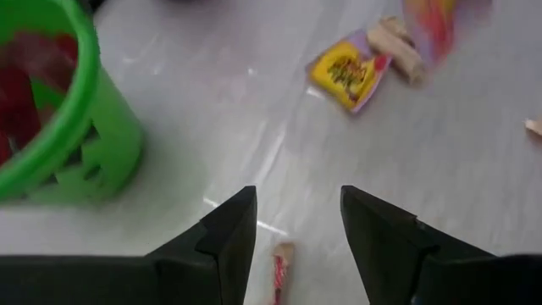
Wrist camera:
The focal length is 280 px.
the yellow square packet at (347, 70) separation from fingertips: 0.222 metres.
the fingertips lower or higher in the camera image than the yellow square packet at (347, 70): Lower.
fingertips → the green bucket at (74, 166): 0.159 metres.
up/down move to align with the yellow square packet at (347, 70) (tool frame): 0.041 metres up.
